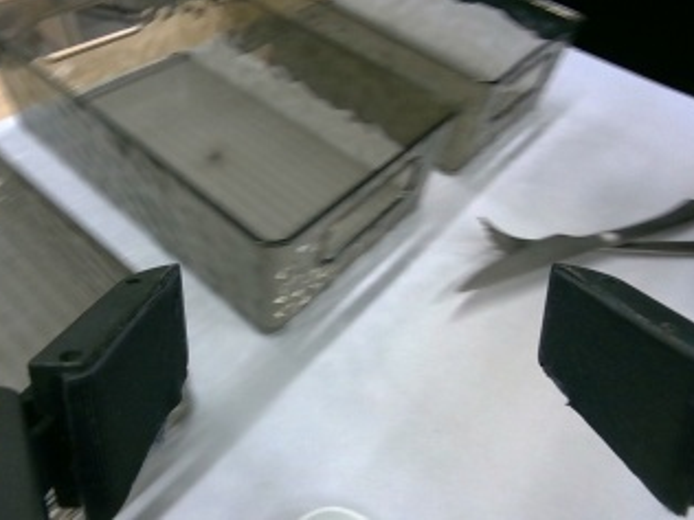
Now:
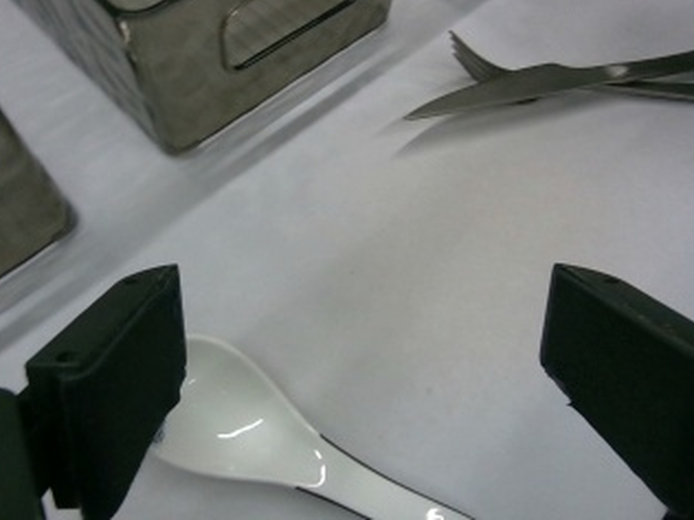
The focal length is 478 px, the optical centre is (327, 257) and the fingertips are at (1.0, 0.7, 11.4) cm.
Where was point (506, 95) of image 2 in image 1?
[533, 264]
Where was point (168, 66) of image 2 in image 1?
[286, 273]
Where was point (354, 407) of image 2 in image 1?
out of view
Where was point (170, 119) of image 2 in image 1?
[275, 309]
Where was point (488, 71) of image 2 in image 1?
[514, 244]
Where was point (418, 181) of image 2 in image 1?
[473, 340]
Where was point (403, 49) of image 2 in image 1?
[436, 226]
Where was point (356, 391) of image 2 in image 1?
out of view
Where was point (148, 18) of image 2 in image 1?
[285, 245]
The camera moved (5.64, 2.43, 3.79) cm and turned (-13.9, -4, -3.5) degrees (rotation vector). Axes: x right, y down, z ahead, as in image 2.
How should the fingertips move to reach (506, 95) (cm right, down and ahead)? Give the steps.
In image 1: (533, 264)
Lens distortion: small
Corrected for the turn = (533, 264) rotated by (13.9, 4, 3.5) degrees = (582, 159)
Disparity in x = 582 − 506 = 76 px
Pixels from centre = 582 − 327 = 255 px
Depth = (focal length × move right − pixels from centre × move ahead) ÷ disparity = (478 × 5.64 − 255 × 3.79) ÷ 76 = (2695.92 − 966.45) ÷ 76 = 1729.47 ÷ 76 = 22.8 cm
Right of the camera = (x − centre x) × depth ÷ focal length = (506 − 327) × 22.8 ÷ 478 = 8.5 cm
Down from the camera = (y − centre y) × depth ÷ focal length = (95 − 257) × 22.8 ÷ 478 = -7.7 cm
Offset = (right, down, depth) − fingertips = (8.5, -7.7, 22.8) − (1.0, 0.7, 11.4) = (7.5, -8.4, 11.4) cm
Would closing now pinch that exact spot? no
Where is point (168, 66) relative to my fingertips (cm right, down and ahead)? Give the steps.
In image 1: (286, 273)
Lens distortion: small
Corrected for the turn = (286, 273) rotated by (13.9, 4, 3.5) degrees = (322, 154)
Disparity in x = 322 − 168 = 154 px
Pixels from centre = 322 − 327 = -5 px
Depth = (focal length × move right − pixels from centre × move ahead) ÷ disparity = (478 × 5.64 − (-5) × 3.79) ÷ 154 = (2695.92 − (-18.95)) ÷ 154 = 2714.87 ÷ 154 = 17.6 cm
Right of the camera = (x − centre x) × depth ÷ focal length = (168 − 327) × 17.6 ÷ 478 = -5.9 cm
Down from the camera = (y − centre y) × depth ÷ focal length = (66 − 257) × 17.6 ÷ 478 = -7.0 cm
Offset = (right, down, depth) − fingertips = (-5.9, -7.0, 17.6) − (1.0, 0.7, 11.4) = (-6.9, -7.7, 6.2) cm
Would closing now pinch that exact spot? no
